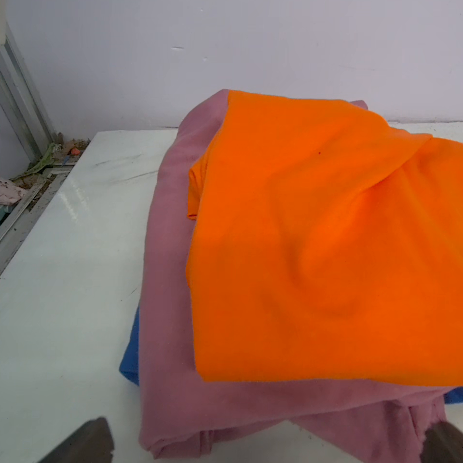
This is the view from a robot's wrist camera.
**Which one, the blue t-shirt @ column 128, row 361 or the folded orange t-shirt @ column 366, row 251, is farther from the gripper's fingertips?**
The blue t-shirt.

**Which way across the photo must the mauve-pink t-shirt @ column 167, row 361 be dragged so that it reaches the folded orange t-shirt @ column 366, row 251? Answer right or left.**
Right.

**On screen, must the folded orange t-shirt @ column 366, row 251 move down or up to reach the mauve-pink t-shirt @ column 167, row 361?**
Down.

